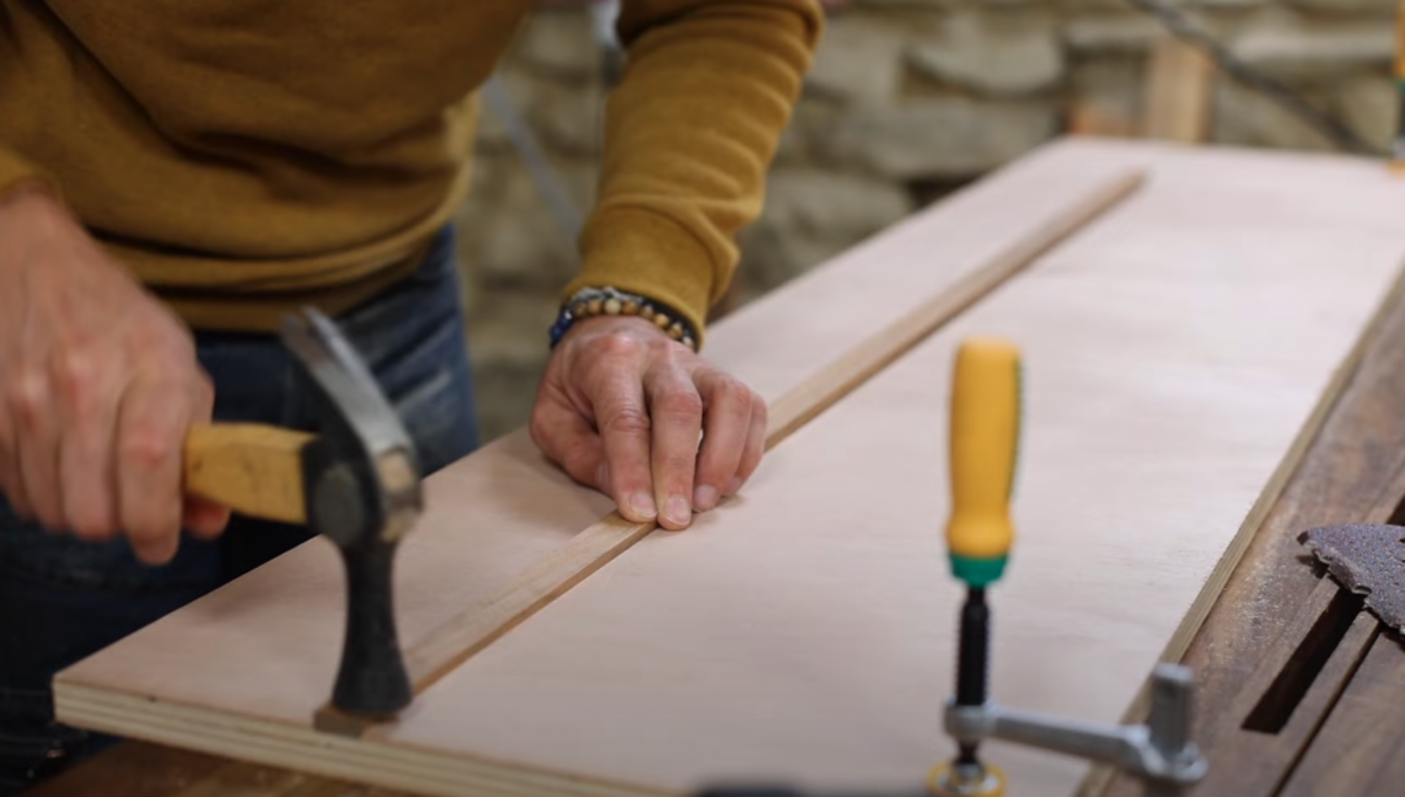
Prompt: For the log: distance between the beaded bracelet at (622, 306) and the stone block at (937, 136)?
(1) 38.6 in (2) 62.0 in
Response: 2

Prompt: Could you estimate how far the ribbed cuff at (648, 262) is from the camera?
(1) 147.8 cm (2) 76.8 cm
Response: 1

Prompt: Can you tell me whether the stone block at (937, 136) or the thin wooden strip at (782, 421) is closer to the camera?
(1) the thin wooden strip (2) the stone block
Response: 1

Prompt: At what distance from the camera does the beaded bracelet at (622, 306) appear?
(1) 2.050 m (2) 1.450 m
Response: 2

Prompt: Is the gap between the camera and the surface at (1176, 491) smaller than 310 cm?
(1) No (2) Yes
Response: 2

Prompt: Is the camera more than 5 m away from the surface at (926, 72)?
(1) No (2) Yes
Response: 1

